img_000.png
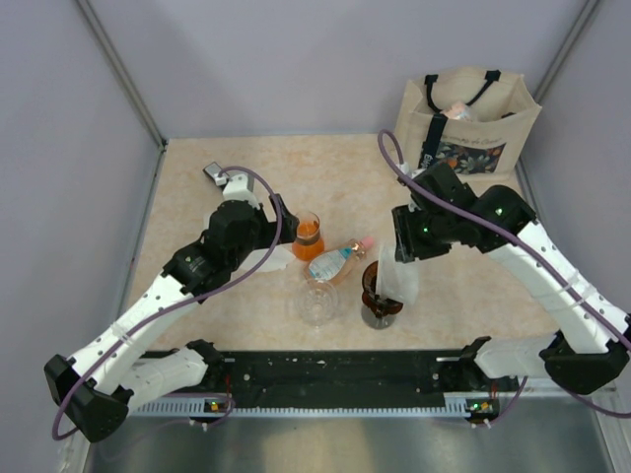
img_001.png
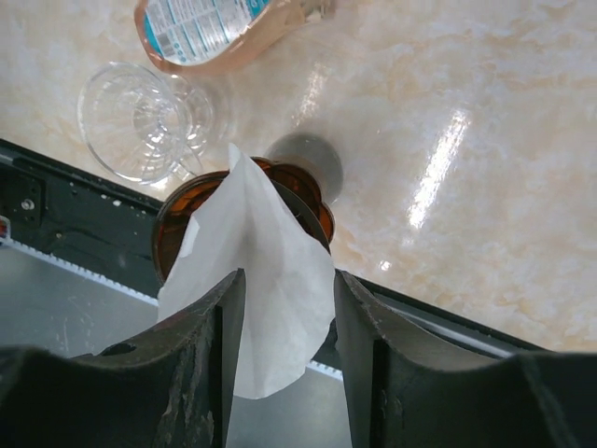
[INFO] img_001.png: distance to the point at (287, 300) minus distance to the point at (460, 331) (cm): -24.6
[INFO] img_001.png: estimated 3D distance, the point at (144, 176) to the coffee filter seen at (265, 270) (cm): 31.7
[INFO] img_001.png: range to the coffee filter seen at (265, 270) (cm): 17.5
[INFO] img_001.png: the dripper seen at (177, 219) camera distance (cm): 20.9
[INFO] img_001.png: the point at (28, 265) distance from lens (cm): 50.9
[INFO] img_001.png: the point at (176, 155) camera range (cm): 41.2
